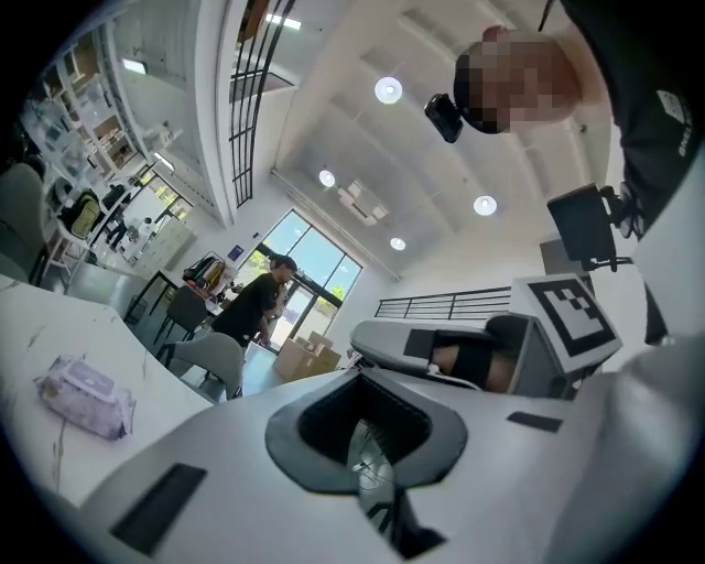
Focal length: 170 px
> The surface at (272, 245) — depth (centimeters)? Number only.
519.8
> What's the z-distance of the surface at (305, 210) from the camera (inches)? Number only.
228.4
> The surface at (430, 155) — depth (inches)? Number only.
129.4
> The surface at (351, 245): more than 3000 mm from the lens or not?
Yes
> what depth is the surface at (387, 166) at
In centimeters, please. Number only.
404.3
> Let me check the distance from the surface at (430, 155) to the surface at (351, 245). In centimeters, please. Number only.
411.0
